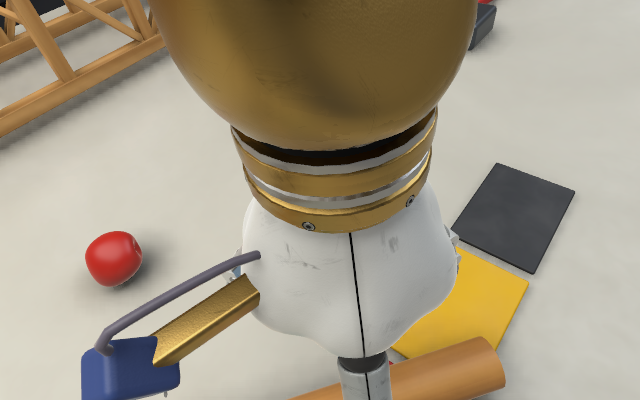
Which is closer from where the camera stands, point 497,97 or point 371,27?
point 371,27

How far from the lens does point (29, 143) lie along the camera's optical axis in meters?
0.62

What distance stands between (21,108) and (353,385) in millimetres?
692

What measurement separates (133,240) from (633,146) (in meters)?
0.59

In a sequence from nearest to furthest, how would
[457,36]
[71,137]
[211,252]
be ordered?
1. [457,36]
2. [211,252]
3. [71,137]

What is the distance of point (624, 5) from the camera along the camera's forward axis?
719 mm

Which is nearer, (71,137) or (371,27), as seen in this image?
(371,27)

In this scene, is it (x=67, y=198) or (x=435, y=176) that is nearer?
(x=435, y=176)

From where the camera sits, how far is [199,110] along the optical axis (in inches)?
25.00

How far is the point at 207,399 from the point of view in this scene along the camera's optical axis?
341mm

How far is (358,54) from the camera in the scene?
7.4cm

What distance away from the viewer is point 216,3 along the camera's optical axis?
0.06 metres

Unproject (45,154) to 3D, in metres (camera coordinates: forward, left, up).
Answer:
(0.599, 0.412, 0.068)

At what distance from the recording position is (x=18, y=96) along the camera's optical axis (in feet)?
2.38

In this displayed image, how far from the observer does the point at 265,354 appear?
362 millimetres

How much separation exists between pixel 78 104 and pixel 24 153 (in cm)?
12.7

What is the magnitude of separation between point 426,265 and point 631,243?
0.38 meters

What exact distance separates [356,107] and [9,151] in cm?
72.5

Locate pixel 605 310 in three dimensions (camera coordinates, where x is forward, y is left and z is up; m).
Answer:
(0.357, -0.255, -0.099)

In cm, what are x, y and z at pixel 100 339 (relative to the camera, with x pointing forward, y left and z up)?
(11.3, 6.2, -4.0)

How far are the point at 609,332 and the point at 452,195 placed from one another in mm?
194

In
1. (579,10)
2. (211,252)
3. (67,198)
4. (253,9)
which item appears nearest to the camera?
(253,9)

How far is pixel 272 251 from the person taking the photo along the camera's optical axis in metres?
0.13
